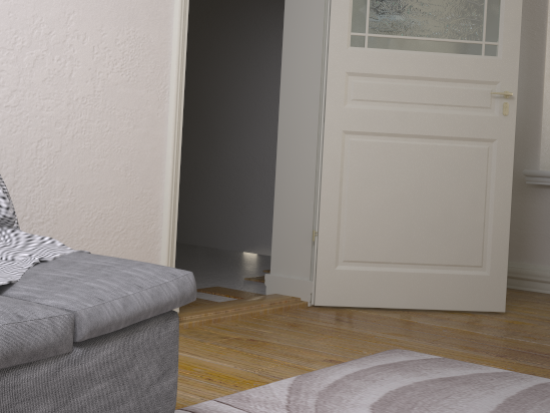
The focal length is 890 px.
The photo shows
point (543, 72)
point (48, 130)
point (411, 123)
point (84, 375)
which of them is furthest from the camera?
point (543, 72)

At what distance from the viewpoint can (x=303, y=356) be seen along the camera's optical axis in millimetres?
3682

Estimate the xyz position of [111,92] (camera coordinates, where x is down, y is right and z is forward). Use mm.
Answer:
(-468, -673, 3609)

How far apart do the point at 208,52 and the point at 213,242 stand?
1.65 metres

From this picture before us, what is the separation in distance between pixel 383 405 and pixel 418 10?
2578mm

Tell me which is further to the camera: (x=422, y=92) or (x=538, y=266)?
(x=538, y=266)

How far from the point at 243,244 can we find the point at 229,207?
0.34 metres

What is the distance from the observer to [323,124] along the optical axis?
15.8ft

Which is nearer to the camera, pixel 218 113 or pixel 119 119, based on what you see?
pixel 119 119

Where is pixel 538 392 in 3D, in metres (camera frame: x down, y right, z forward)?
(0.67, 0.95, 3.30)

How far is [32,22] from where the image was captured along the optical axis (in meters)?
3.25

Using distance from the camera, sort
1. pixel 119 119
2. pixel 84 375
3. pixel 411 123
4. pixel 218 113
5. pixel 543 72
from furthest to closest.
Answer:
pixel 218 113
pixel 543 72
pixel 411 123
pixel 119 119
pixel 84 375

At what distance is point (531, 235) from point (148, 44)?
10.9 ft

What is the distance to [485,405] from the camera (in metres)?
3.08

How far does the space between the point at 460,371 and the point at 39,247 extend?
1799 mm

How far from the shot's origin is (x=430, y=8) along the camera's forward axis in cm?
487

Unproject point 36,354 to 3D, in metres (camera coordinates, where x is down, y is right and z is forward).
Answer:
(0.32, -0.52, 1.94)

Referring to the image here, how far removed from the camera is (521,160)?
20.0 ft

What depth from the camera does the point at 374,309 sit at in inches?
195

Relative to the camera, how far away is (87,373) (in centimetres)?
208

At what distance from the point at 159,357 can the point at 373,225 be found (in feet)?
9.01

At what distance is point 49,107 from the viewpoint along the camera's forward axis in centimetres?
336

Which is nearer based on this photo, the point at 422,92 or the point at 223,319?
the point at 223,319
